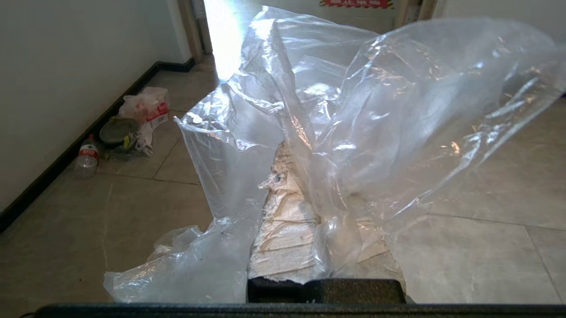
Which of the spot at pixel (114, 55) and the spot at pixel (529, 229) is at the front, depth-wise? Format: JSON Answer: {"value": "spot at pixel (529, 229)"}
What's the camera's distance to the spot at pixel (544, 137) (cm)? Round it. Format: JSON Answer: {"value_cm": 112}
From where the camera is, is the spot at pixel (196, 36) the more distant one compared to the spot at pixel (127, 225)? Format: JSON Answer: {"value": true}
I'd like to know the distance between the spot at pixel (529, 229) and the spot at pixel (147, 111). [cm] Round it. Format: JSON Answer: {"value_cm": 138}
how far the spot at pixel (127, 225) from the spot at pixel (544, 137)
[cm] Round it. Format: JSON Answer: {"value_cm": 156}
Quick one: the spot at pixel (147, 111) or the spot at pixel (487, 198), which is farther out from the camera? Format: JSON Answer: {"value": "spot at pixel (147, 111)"}
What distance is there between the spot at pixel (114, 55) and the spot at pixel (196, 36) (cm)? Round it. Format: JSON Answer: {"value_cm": 46}
